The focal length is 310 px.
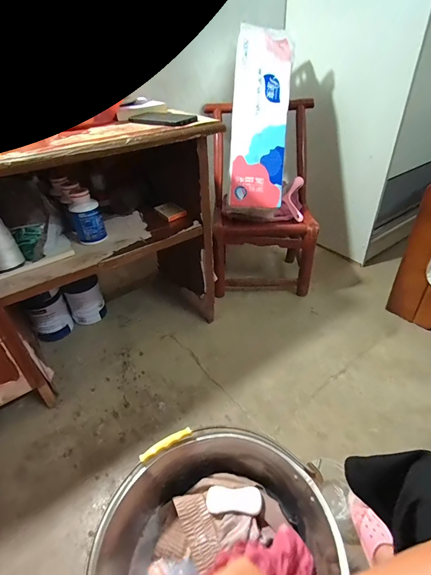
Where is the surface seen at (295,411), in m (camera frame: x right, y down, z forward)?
(0.222, 0.343, 0.852)

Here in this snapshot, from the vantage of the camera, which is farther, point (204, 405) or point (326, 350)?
point (326, 350)

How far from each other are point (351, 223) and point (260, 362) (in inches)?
28.50

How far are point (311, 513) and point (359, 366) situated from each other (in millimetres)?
565

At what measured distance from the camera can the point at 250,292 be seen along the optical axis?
4.128 feet

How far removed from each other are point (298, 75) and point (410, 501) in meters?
1.361

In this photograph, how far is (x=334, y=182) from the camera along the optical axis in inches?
50.71

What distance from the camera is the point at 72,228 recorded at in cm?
87.0

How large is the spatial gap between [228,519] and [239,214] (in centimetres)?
90.9

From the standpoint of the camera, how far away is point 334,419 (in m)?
0.830

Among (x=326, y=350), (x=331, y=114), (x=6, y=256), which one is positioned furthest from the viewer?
(x=331, y=114)

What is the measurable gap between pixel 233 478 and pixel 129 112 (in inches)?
34.48

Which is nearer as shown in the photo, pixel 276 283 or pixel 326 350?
pixel 326 350

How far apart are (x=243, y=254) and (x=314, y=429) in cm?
87.0

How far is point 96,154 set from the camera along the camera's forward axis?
607 mm

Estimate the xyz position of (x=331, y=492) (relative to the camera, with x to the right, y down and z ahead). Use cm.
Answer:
(26.2, 46.3, 69.7)

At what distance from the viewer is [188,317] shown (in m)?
1.151

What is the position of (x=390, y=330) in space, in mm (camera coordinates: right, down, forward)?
(596, 147, 1051)

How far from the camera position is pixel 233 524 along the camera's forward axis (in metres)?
0.494

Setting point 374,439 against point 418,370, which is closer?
point 374,439

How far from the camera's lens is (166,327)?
112.4cm

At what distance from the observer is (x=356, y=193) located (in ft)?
3.982

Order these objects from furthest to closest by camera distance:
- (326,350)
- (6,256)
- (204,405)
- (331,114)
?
(331,114)
(326,350)
(204,405)
(6,256)
